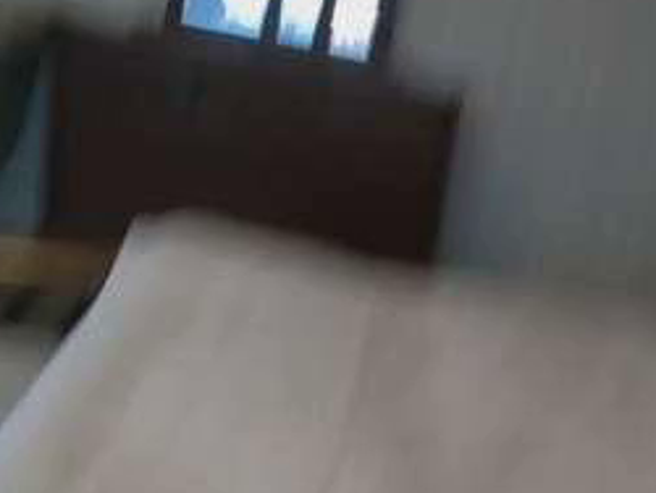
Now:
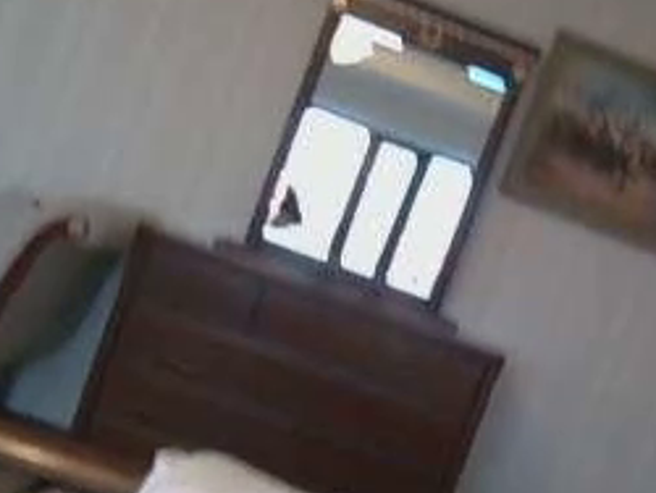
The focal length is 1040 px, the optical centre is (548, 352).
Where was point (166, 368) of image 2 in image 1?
[119, 162]
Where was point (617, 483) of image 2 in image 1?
[600, 205]
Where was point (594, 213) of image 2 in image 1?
out of view
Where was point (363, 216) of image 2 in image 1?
out of view
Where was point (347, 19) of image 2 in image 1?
out of view
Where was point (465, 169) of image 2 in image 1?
out of view
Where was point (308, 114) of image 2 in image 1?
out of view
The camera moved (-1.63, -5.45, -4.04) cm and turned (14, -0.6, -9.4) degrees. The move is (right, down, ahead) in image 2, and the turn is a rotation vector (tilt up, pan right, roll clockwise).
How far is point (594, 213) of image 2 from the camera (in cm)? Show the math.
Same point in image 1: out of view, so can't triangulate
Depth ≈ 369.0 cm
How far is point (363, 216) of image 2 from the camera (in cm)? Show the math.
Same point in image 1: out of view, so can't triangulate
Depth ≈ 357.7 cm
